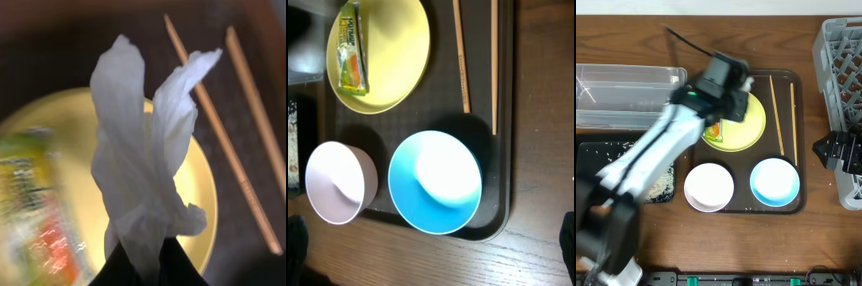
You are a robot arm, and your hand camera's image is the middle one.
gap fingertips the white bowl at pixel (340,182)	34.7 centimeters
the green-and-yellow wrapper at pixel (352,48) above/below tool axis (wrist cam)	up: 3.8 centimeters
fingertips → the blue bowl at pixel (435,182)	24.7 centimeters
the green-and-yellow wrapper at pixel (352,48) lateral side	left
